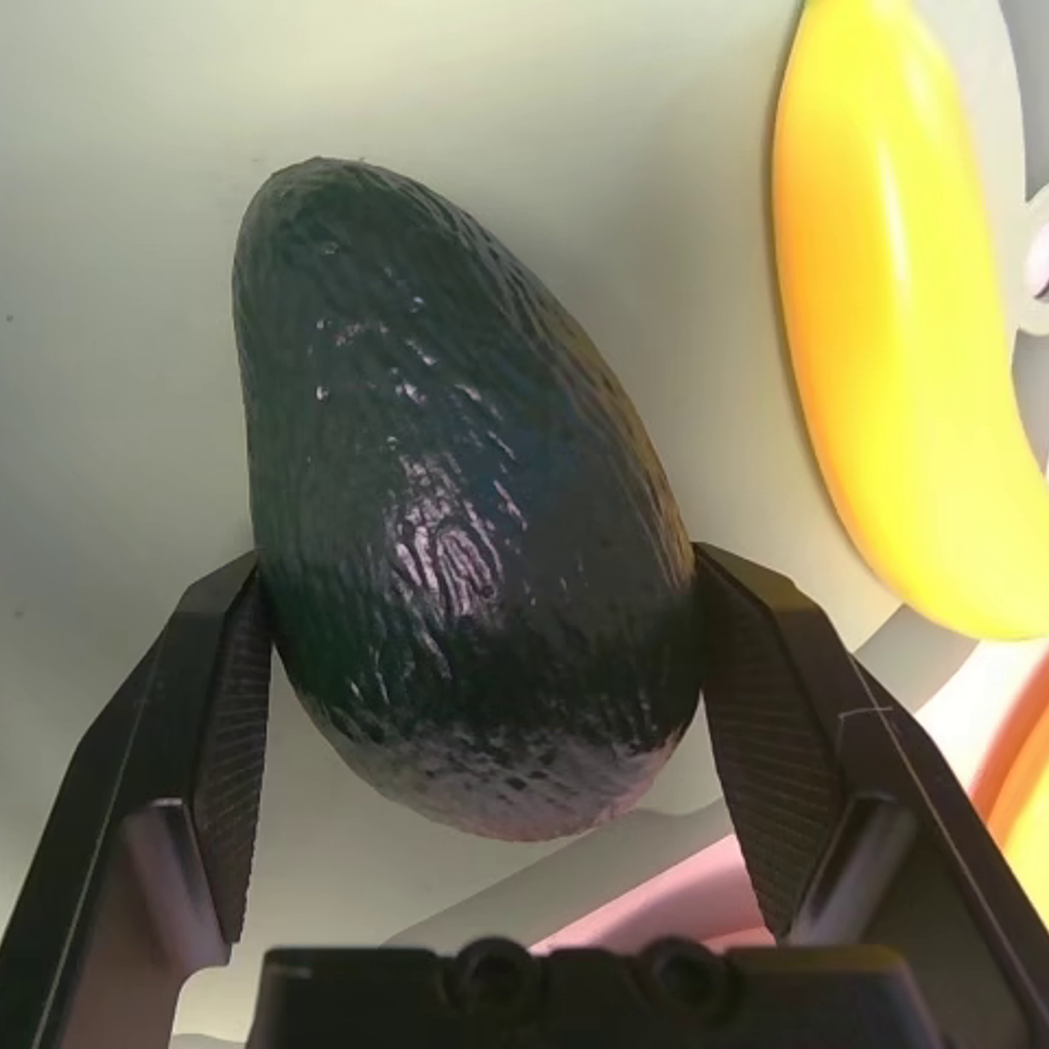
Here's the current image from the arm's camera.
Query: To pick up the avocado at (x=473, y=545), how wide is it across in mm?
Result: 53
Query: What's the biggest dimension of the avocado at (x=473, y=545) in mm?
Result: 81
